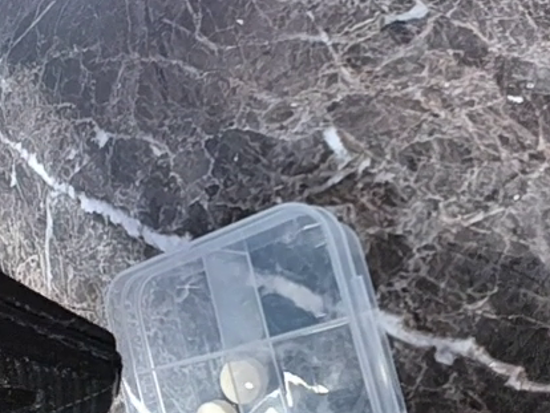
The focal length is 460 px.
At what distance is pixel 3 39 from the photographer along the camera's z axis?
0.237 meters

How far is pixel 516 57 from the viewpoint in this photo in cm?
9.4

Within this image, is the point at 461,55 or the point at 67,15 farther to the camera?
the point at 67,15

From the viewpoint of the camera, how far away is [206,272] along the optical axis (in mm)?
129

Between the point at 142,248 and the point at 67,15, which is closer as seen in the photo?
the point at 142,248

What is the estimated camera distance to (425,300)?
0.097 meters

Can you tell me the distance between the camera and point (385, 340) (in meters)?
0.100

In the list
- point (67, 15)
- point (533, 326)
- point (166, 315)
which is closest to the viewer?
point (533, 326)

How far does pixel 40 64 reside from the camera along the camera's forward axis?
201mm

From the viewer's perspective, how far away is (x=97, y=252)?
156 mm

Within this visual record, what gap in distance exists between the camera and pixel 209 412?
0.404 ft

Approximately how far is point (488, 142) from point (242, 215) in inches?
2.64

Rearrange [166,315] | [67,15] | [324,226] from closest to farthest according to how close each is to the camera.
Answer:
[324,226] → [166,315] → [67,15]

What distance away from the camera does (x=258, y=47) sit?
132 mm

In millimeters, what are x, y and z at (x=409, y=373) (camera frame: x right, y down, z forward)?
(31, 38, 96)

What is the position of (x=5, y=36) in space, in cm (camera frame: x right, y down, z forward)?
(-16.5, -10.6, 23.4)

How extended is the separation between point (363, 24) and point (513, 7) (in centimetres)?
4.0

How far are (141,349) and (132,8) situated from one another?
130 millimetres

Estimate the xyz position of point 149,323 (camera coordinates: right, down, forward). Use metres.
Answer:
(-0.041, 0.037, 0.139)

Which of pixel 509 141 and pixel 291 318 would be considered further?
pixel 291 318

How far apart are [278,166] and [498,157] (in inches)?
2.23

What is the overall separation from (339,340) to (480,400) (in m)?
0.037

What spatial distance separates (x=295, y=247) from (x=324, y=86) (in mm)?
43
